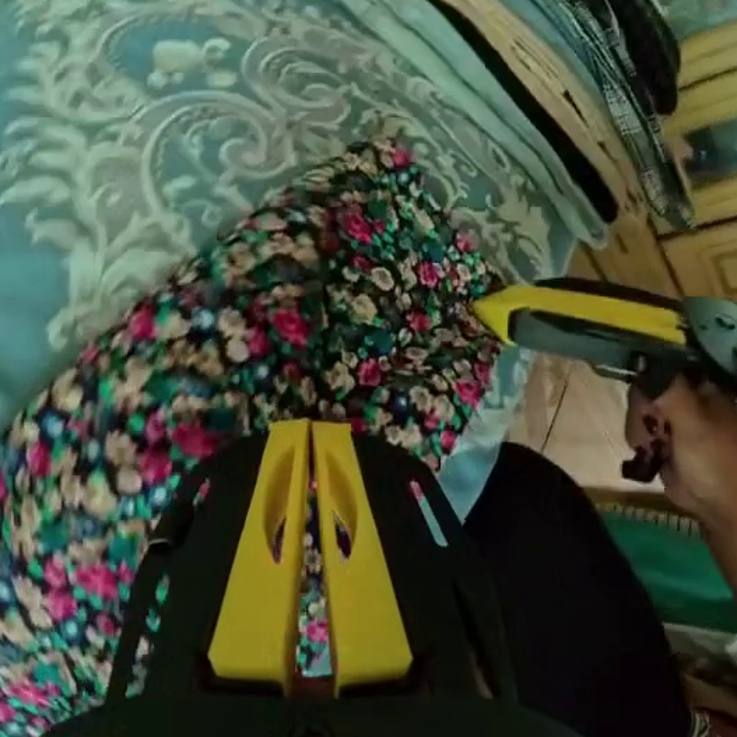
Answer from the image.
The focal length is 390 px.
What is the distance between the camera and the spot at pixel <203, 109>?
0.211m

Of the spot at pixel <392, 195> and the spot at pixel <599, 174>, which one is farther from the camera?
the spot at pixel <599, 174>

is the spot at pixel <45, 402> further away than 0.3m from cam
no

